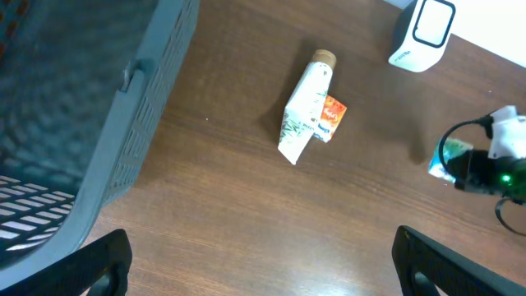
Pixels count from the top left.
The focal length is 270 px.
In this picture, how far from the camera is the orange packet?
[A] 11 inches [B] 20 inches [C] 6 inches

B

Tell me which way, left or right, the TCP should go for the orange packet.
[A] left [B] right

B

